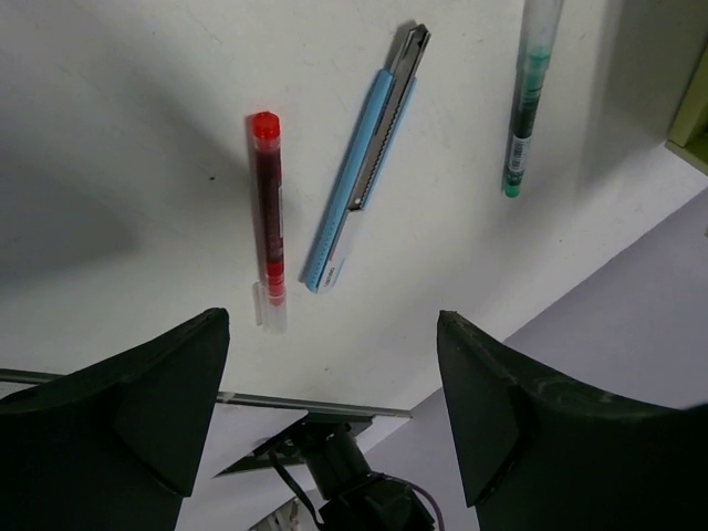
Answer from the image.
closer to viewer the red pen seen at (x=268, y=211) vs point (x=523, y=456)	point (x=523, y=456)
the pale blue stick seen at (x=365, y=166) vs point (x=89, y=70) closest	point (x=89, y=70)
shallower of point (x=97, y=122) and point (x=360, y=42)	point (x=97, y=122)
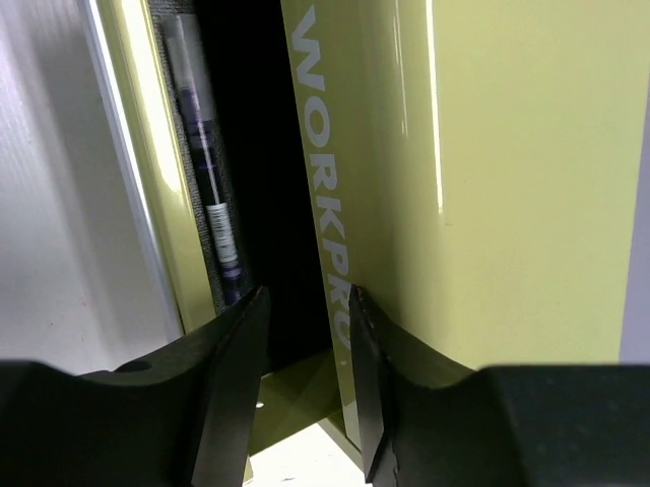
closer to viewer point (x=81, y=170) vs point (x=476, y=289)	point (x=476, y=289)
point (x=472, y=258) vs point (x=619, y=64) closest	point (x=472, y=258)
shallower of point (x=90, y=415) and point (x=489, y=363)	point (x=90, y=415)
